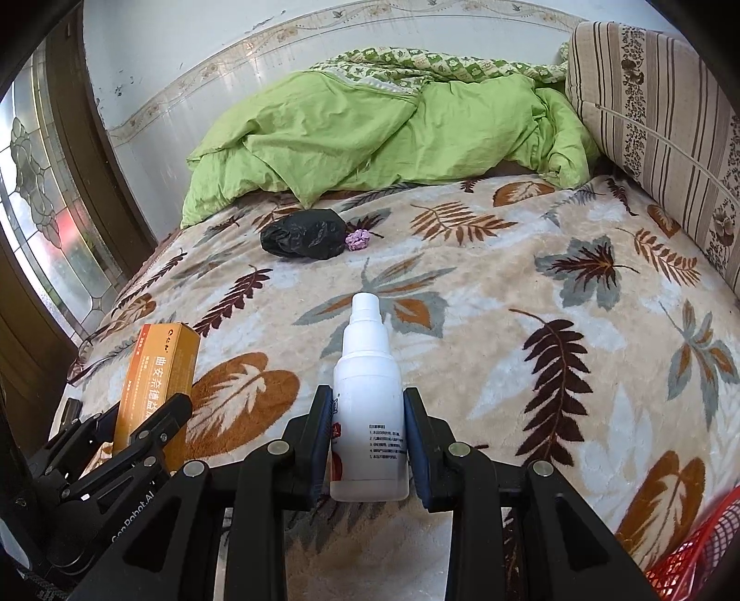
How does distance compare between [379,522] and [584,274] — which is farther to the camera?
[584,274]

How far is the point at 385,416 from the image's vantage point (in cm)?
10.4

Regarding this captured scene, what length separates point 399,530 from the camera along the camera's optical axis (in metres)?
0.135

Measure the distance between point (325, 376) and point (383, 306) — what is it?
97 mm

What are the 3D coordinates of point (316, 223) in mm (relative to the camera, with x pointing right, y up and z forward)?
(-65, 127, 360)

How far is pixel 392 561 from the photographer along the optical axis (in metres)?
0.121

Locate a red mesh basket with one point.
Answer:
[699,555]

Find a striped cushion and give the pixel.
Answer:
(648, 107)

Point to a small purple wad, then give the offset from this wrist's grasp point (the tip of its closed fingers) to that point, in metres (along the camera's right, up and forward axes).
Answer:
[359,241], offset (-0.009, 0.142, 0.246)

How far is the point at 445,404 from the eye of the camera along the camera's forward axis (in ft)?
0.629

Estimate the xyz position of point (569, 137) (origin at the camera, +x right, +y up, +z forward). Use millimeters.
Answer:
(421, 373, 379)

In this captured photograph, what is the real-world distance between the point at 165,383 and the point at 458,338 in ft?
0.745

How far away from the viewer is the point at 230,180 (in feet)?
1.830

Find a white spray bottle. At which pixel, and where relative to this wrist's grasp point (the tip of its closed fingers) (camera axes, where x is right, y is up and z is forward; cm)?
(370, 416), offset (0.1, 0.0, -2.6)

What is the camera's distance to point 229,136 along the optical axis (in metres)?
0.513

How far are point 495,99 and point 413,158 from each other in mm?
248

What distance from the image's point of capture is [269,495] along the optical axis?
0.062m

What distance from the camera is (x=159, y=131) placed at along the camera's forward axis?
27.90 inches

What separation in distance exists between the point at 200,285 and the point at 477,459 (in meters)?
0.459

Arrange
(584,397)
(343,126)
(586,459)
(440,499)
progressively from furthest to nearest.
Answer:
(343,126) > (584,397) > (586,459) > (440,499)

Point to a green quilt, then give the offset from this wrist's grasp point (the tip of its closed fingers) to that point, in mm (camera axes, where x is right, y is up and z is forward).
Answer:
[370,130], offset (10, 428, 365)

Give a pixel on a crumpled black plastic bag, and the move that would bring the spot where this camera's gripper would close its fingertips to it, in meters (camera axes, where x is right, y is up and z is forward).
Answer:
(303,234), offset (-0.081, 0.146, 0.221)

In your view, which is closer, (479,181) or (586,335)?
(586,335)
